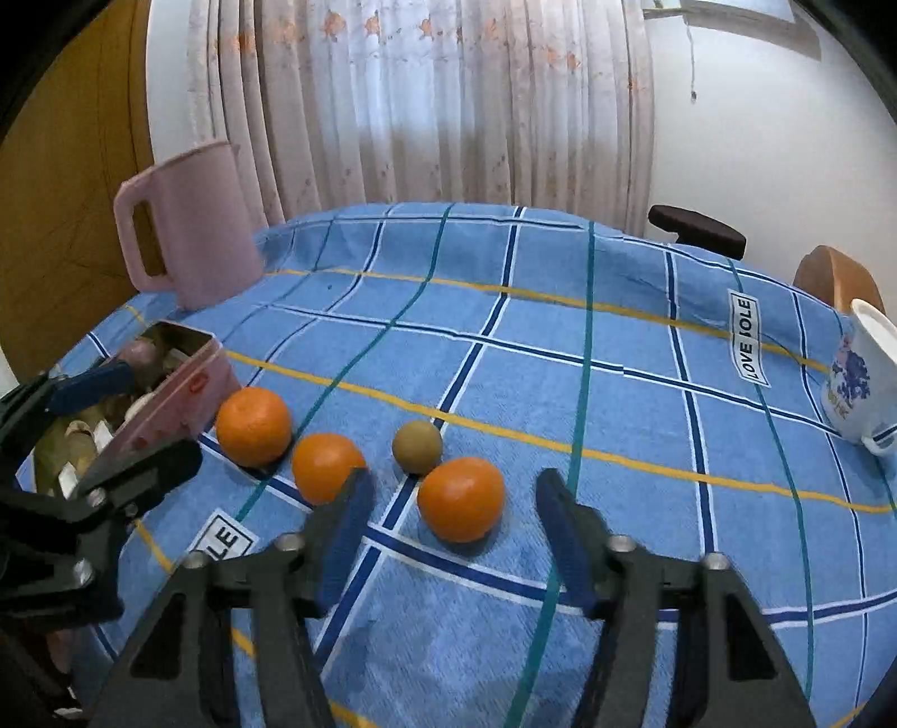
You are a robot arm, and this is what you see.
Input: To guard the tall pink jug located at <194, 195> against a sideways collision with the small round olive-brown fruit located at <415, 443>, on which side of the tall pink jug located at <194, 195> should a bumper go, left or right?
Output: right
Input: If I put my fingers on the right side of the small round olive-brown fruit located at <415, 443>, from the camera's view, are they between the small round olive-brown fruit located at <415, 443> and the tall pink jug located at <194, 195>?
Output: no
